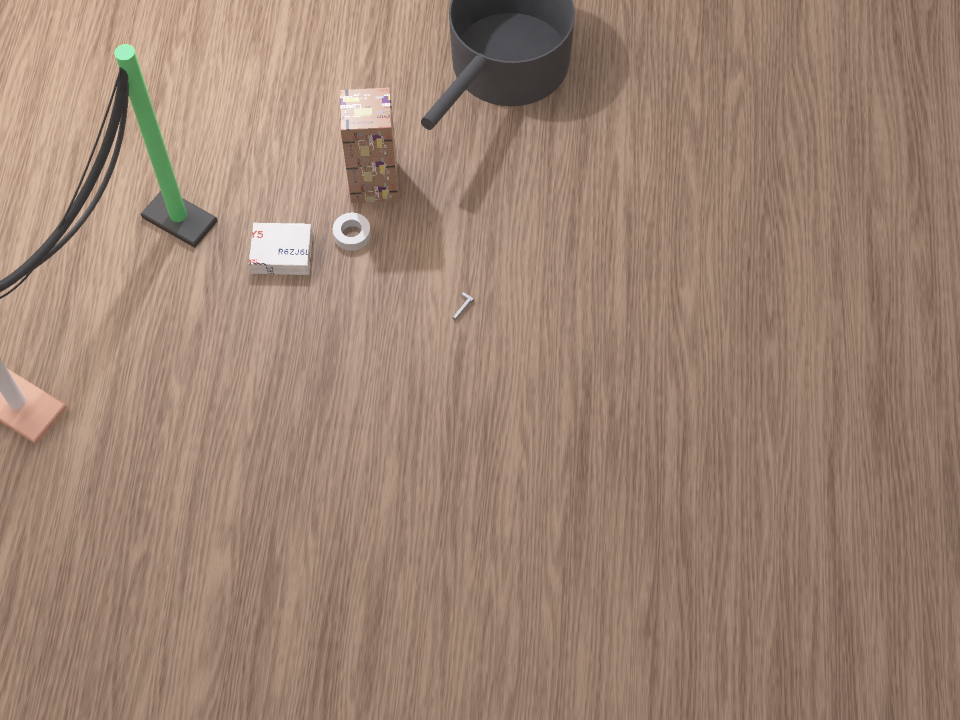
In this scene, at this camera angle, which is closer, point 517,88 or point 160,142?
point 160,142

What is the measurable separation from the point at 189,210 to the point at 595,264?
634 mm

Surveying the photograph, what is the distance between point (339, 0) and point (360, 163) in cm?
42.5

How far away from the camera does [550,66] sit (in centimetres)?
240.4

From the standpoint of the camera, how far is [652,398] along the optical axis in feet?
7.280

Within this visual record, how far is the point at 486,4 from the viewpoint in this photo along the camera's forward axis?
2.517 meters

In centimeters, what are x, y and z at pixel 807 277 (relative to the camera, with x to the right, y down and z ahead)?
(49.8, -12.6, 231.2)

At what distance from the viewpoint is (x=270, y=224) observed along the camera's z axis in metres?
2.327

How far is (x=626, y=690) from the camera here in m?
2.019

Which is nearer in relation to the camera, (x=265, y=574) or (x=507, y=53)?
(x=265, y=574)

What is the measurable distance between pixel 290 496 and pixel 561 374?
0.433 meters

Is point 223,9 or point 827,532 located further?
point 223,9

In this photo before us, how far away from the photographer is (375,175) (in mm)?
2315

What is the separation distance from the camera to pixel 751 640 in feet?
6.726

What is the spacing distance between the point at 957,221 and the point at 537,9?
2.498 ft

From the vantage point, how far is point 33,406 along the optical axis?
7.220 ft

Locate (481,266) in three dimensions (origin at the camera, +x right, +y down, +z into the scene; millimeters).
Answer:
(2, -143, 2324)

